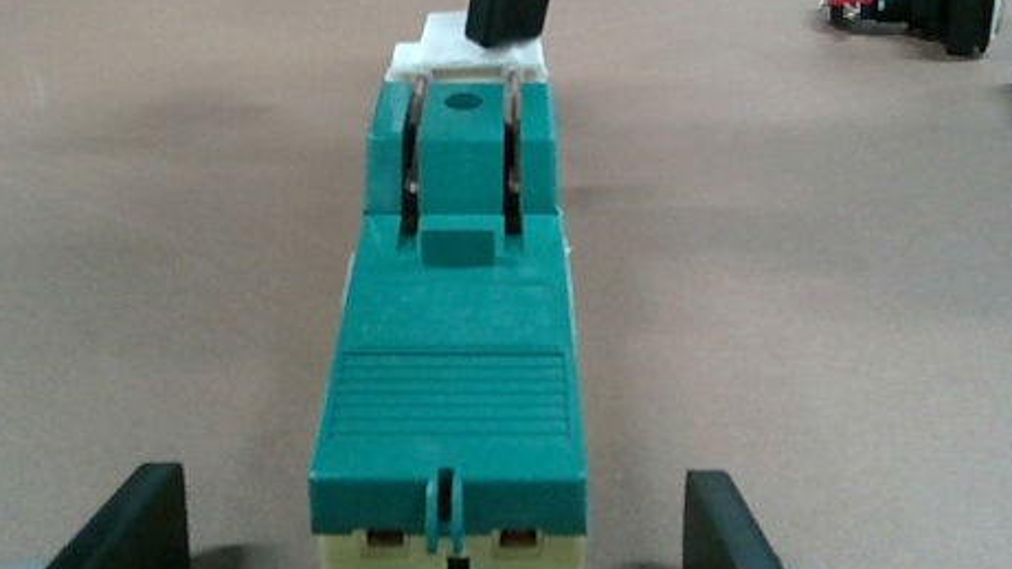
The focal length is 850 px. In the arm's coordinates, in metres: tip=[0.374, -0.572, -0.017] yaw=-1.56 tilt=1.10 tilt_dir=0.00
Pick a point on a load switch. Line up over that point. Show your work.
Load switch: at (451, 321)
Spot straight below the gripper: (436, 518)
Gap right in the image ≈ 0.003 m
Gap up in the image ≈ 0.013 m
Image right, in the arm's axes = (cos(yaw), sin(yaw)) = (cos(-1.56), sin(-1.56)) = (0.011, -1.000)
Image up, in the arm's axes = (-sin(yaw), cos(yaw)) = (1.000, 0.011)
Move = gap right * image right + gap up * image up = 0.003 * (0.011, -1.000) + 0.013 * (1.000, 0.011) = (0.013, -0.003) m
Target = tip + move = (0.374, -0.572) + (0.013, -0.003) = (0.387, -0.575) m
Distance to move = sqrt(0.013^2 + (-0.003)^2) = 0.013 m
Lined up already (within 0.02 m)? 0.013 < 0.02, so yes
